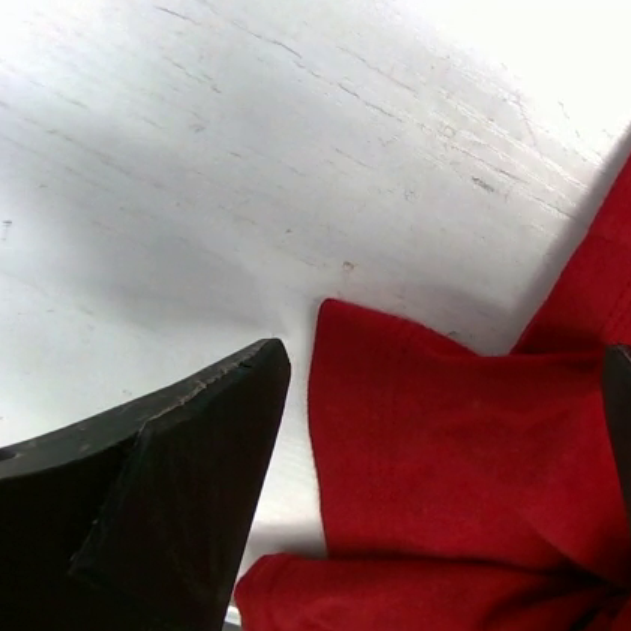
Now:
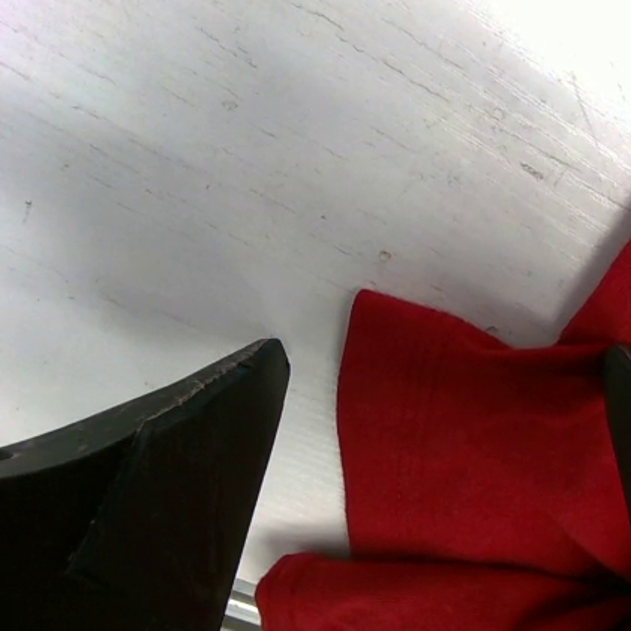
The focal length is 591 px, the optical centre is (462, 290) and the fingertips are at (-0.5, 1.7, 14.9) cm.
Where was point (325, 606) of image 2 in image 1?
[302, 604]
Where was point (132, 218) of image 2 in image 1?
[107, 234]
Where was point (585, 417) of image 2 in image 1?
[546, 417]
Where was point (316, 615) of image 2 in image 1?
[294, 613]
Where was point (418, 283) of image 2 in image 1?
[380, 292]
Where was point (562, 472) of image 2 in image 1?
[525, 469]
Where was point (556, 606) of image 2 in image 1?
[523, 599]
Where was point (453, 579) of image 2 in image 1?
[425, 575]
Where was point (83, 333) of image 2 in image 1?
[63, 344]
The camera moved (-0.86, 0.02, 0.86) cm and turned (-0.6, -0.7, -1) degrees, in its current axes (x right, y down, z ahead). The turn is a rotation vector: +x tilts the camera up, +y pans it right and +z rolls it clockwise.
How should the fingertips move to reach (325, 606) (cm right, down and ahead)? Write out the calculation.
Match in image 1: (302, 604)
Lens distortion: small
With the camera's turn undone = (302, 604) rotated by (0.6, 0.7, 1) degrees = (305, 592)
Shift in x = 305 − 325 = -20 px
Pixels from centre = 305 − 462 = -157 px
Depth = (focal length × move right − pixels from centre × move ahead) / shift = (591 × (-0.86) − (-157) × 0.86) / (-20) = (-508.26 − (-135.02)) / (-20) = -373.24 / (-20) = 18.7 cm
Right of the camera ≈ -4.3 cm
Down from the camera ≈ 10.2 cm
Offset = (right, down, depth) − fingertips = (-4.3, 10.2, 18.7) − (-0.5, 1.7, 14.9) = (-3.8, 8.5, 3.8) cm
Would the fingertips close on that exact spot? no
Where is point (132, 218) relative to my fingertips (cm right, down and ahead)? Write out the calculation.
Match in image 1: (107, 234)
Lens distortion: small
With the camera's turn undone = (107, 234) rotated by (0.6, 0.7, 1) degrees = (117, 222)
Shift in x = 117 − 132 = -15 px
Pixels from centre = 117 − 462 = -345 px
Depth = (focal length × move right − pixels from centre × move ahead) / shift = (591 × (-0.86) − (-345) × 0.86) / (-15) = (-508.26 − (-296.7)) / (-15) = -211.56 / (-15) = 14.1 cm
Right of the camera = (x − centre x) × depth / focal length = (132 − 462) × 14.1 / 591 = -7.9 cm
Down from the camera = (y − centre y) × depth / focal length = (218 − 290) × 14.1 / 591 = -1.7 cm
Offset = (right, down, depth) − fingertips = (-7.9, -1.7, 14.1) − (-0.5, 1.7, 14.9) = (-7.4, -3.4, -0.8) cm
Would the fingertips close on that exact spot? no
